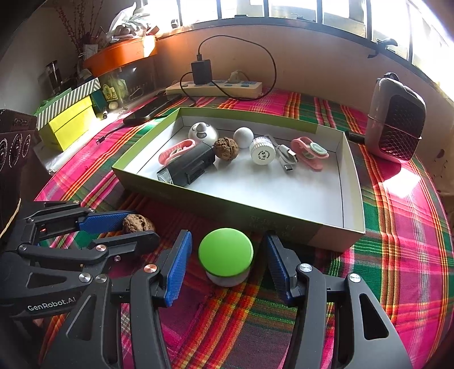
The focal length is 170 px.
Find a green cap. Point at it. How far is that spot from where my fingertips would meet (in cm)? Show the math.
Where the fingertips would meet: at (227, 238), depth ≈ 12.9 cm
Green cap: at (226, 251), depth ≈ 10.0 cm
Ahead = object depth - fingertip depth = 10.0 - 12.9 = -2.9 cm
Right of the fingertips ≈ -0.1 cm
Down from the fingertips ≈ 0.0 cm
Straight-line distance = sqrt(ahead^2 + right^2 + down^2) = sqrt((-2.9)^2 + (-0.1)^2 + 0.0^2) = 2.9 cm
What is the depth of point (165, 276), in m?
0.071
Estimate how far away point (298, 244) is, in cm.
12.9
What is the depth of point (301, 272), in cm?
7.1
